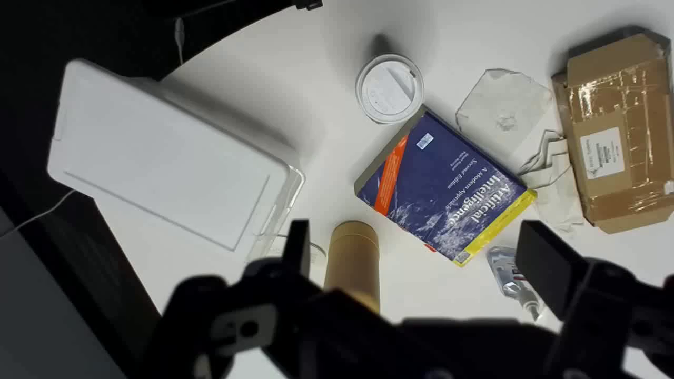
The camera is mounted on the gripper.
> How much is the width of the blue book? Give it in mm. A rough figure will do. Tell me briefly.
Something like 246 mm.
